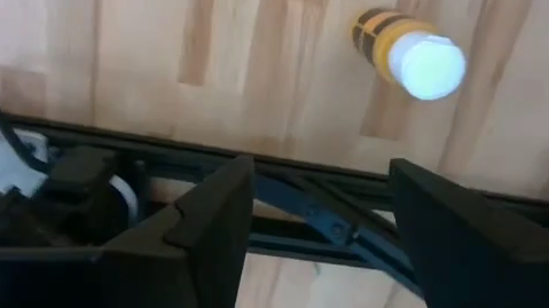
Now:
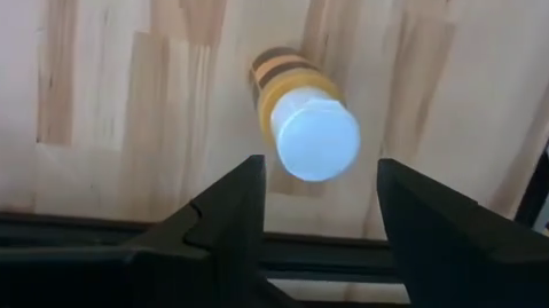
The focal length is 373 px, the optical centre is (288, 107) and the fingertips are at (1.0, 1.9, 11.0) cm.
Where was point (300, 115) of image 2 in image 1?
[420, 47]
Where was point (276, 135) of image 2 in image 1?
[399, 63]
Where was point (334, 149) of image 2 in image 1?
[446, 71]
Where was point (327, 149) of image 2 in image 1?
[439, 73]
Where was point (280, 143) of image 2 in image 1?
[403, 68]
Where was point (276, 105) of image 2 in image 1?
[395, 44]
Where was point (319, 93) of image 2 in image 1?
[431, 33]
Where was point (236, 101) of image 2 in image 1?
[338, 53]
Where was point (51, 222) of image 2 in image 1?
[186, 147]
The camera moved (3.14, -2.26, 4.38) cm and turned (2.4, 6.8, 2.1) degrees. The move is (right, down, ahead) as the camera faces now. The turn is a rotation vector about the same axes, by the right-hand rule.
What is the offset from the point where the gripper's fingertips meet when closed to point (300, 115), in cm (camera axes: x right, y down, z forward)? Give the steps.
In image 1: (420, 47)
Lens distortion: small
With the camera's turn undone = (420, 47) rotated by (-2.4, -6.8, -2.1) degrees = (369, 61)
Parallax in x = 369 - 300 = 69 px
Pixels from centre = 369 - 288 = 81 px
Depth = (focal length * move right - pixels from centre * move ahead) / parallax = (373 * 3.14 - 81 * 4.38) / 69 = (1171.22 - 354.78) / 69 = 816.44 / 69 = 11.8 cm
Right of the camera = (x - centre x) * depth / focal length = (300 - 288) * 11.8 / 373 = 0.4 cm
Down from the camera = (y - centre y) * depth / focal length = (115 - 107) * 11.8 / 373 = 0.3 cm
Offset = (right, down, depth) - fingertips = (0.4, 0.3, 11.8) - (1.0, 1.9, 11.0) = (-0.6, -1.6, 0.8) cm
Between the fingers? maybe
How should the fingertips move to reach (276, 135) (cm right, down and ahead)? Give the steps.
In image 1: (399, 63)
Lens distortion: small
With the camera's turn undone = (399, 63) rotated by (-2.4, -6.8, -2.1) degrees = (351, 77)
Parallax in x = 351 - 276 = 75 px
Pixels from centre = 351 - 288 = 63 px
Depth = (focal length * move right - pixels from centre * move ahead) / parallax = (373 * 3.14 - 63 * 4.38) / 75 = (1171.22 - 275.94) / 75 = 895.28 / 75 = 11.9 cm
Right of the camera = (x - centre x) * depth / focal length = (276 - 288) * 11.9 / 373 = -0.4 cm
Down from the camera = (y - centre y) * depth / focal length = (135 - 107) * 11.9 / 373 = 0.9 cm
Offset = (right, down, depth) - fingertips = (-0.4, 0.9, 11.9) - (1.0, 1.9, 11.0) = (-1.4, -1.0, 0.9) cm
Between the fingers? maybe
